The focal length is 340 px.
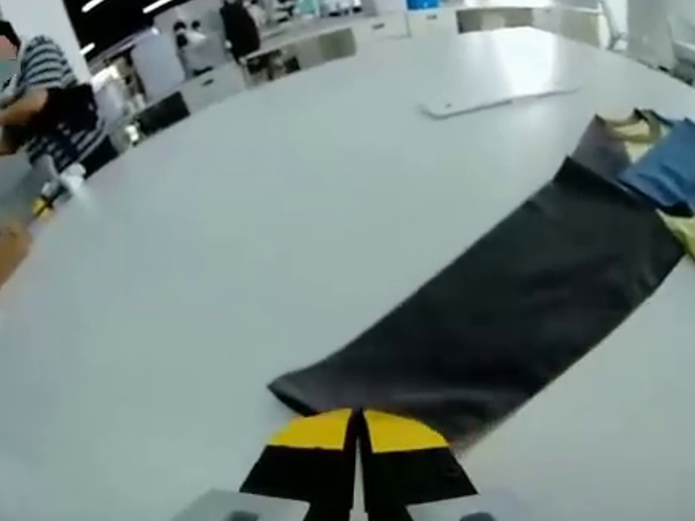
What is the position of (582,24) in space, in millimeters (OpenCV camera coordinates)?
(2258, -2331, 2077)

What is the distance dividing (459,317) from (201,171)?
0.46 metres

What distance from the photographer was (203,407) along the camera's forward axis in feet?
0.65

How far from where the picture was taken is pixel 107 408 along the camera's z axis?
212 mm

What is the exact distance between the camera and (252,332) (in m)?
0.23

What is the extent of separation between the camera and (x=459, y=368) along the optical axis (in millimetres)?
173

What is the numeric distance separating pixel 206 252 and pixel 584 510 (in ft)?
1.19

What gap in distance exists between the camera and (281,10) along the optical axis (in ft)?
14.73

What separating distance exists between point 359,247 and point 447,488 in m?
0.21

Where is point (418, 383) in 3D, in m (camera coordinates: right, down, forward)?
(0.039, 0.067, 0.175)

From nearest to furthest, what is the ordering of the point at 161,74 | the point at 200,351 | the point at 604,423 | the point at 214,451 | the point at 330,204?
the point at 604,423
the point at 214,451
the point at 200,351
the point at 330,204
the point at 161,74

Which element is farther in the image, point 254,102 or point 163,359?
point 254,102

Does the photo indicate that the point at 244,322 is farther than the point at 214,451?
Yes

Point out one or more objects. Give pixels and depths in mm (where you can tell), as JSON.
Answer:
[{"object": "dark grey sleeve", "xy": [517, 317], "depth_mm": 182}, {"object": "white table", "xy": [230, 247], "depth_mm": 316}, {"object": "blue sleeve", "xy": [684, 163]}]

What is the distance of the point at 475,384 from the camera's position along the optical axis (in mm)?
166

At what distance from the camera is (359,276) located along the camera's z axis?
0.806ft

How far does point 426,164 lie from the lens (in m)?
0.33

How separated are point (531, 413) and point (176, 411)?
0.23 meters
